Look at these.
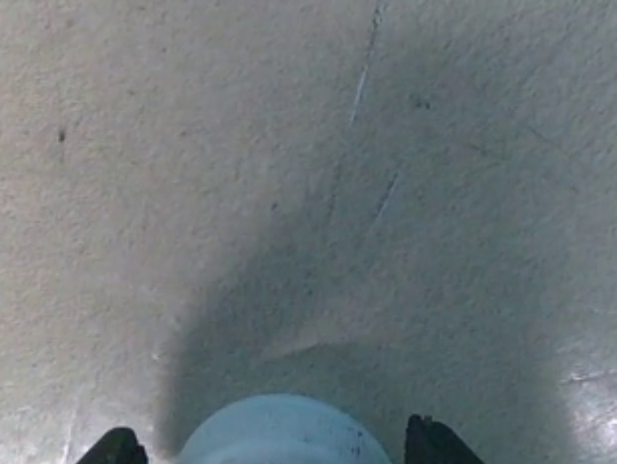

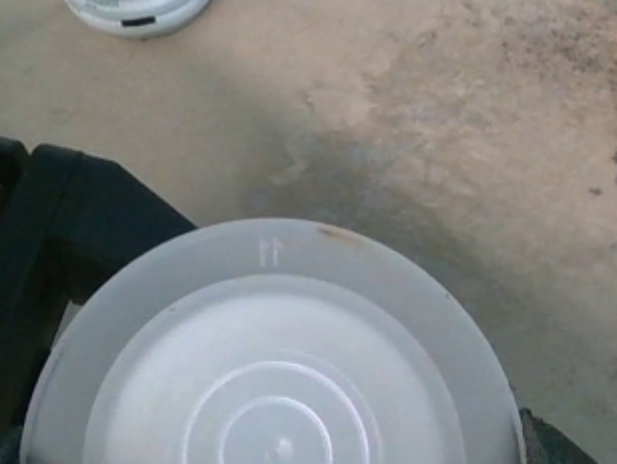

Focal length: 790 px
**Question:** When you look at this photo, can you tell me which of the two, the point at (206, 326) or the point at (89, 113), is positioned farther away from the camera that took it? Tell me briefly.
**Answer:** Looks like the point at (89, 113).

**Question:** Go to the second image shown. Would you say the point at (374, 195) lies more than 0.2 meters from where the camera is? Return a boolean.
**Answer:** true

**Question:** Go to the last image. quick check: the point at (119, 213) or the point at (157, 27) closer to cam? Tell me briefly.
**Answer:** The point at (119, 213), I think.

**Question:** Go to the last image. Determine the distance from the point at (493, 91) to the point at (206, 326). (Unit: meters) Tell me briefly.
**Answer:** Best guess: 0.229 meters.

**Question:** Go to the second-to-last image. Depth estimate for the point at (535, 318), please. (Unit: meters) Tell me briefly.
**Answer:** I'd say 0.097 meters.

